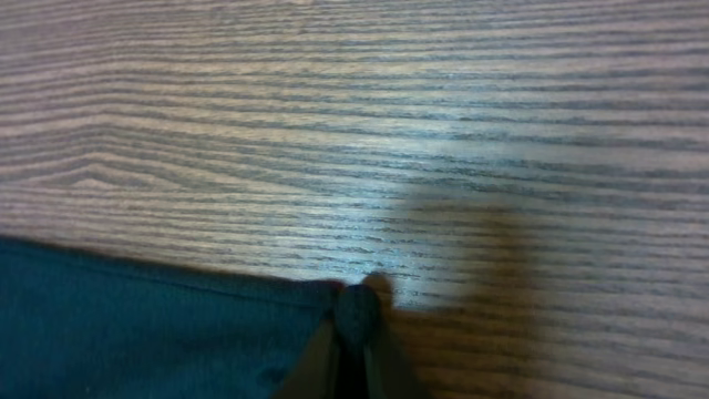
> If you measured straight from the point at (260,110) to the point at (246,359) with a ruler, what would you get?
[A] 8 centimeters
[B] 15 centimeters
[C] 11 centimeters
A
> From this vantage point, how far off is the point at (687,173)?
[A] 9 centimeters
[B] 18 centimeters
A
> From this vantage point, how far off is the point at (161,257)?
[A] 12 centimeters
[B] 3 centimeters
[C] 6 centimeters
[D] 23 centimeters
A
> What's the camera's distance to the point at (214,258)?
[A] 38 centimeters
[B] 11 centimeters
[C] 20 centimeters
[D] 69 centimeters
B
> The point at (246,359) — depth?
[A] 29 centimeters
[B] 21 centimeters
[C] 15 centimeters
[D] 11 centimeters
D
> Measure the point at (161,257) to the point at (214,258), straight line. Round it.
2 centimeters
